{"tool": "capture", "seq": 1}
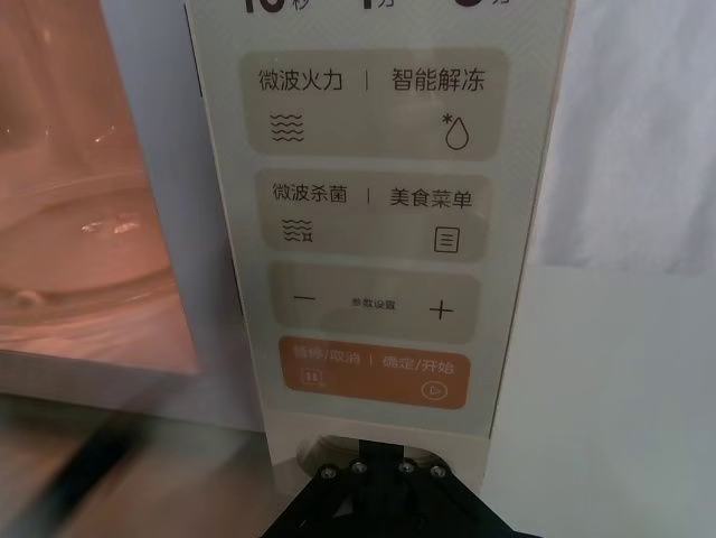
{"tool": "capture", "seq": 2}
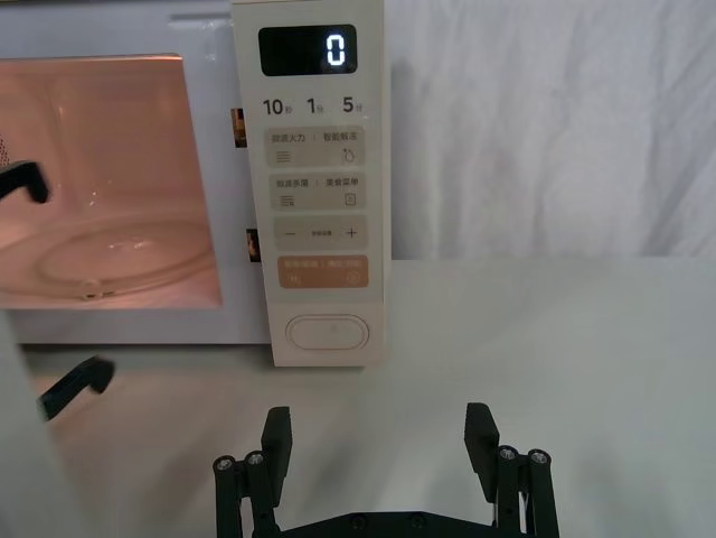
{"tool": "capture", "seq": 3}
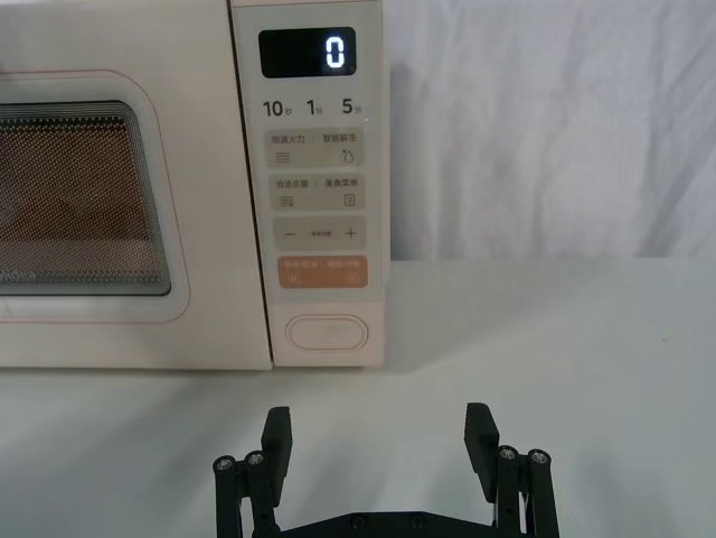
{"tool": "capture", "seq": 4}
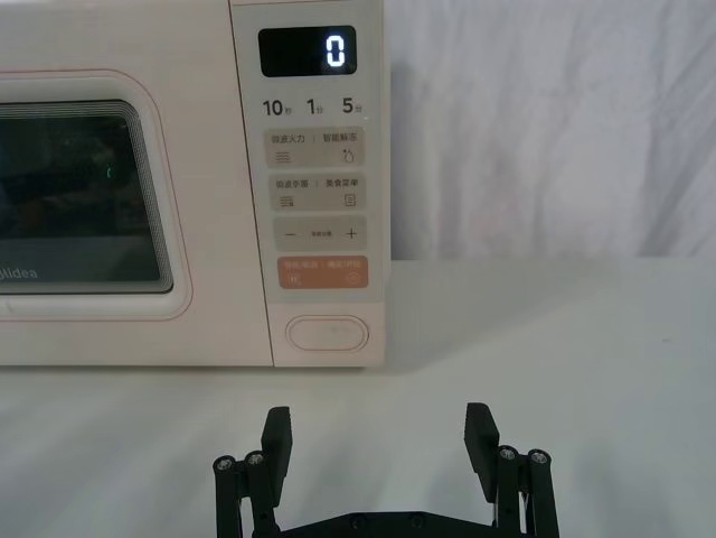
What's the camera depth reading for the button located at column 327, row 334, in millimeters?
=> 306
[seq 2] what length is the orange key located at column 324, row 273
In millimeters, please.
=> 58
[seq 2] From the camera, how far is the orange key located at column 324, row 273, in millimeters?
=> 286
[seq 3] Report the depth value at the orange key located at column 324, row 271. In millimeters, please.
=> 287
